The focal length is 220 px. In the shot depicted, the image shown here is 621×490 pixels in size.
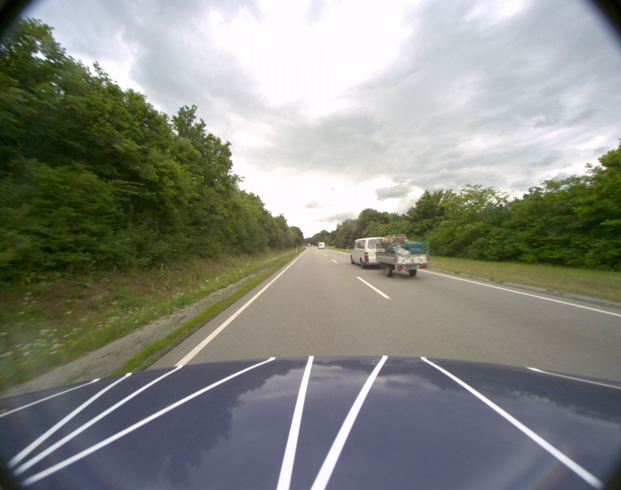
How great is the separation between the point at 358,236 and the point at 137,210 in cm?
7156

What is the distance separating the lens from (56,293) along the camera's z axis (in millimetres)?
5744

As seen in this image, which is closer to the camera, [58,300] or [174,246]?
[58,300]

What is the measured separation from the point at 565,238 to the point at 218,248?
990 inches

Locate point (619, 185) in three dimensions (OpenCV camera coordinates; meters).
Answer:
(18.31, -3.69, 12.95)

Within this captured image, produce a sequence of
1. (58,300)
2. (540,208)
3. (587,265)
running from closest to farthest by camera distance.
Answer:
(58,300), (587,265), (540,208)

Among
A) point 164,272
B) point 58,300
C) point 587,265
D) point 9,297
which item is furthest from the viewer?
point 587,265

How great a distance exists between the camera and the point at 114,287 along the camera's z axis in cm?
724

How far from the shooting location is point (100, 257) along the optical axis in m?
7.48

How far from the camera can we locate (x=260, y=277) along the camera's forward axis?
1195 cm

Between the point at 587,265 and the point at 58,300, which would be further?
the point at 587,265

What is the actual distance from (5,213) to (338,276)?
10769 millimetres

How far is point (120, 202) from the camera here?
788 cm

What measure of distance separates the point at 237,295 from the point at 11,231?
5.46 metres

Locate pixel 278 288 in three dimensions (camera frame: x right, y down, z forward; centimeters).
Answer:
(-128, 161, 858)

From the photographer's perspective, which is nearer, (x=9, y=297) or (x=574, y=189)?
(x=9, y=297)

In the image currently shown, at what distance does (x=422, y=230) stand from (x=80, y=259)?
144 ft

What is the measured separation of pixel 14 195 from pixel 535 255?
95.5 ft

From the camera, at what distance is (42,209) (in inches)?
231

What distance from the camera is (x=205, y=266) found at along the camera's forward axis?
13.8 meters

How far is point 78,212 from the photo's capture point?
271 inches

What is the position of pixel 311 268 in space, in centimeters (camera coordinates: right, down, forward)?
(1, 148, 1538)

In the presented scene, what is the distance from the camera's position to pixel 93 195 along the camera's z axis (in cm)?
688
